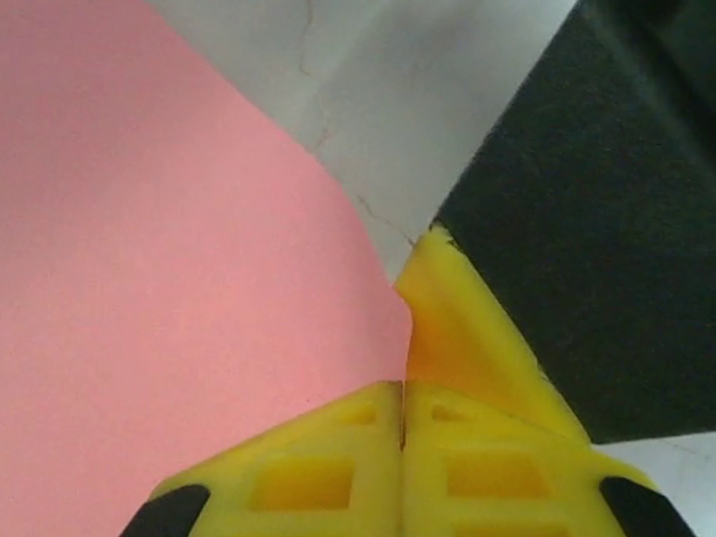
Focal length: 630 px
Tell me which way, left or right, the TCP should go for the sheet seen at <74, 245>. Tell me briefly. Left, judging by the image.
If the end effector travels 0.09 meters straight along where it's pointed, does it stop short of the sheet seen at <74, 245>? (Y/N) N.
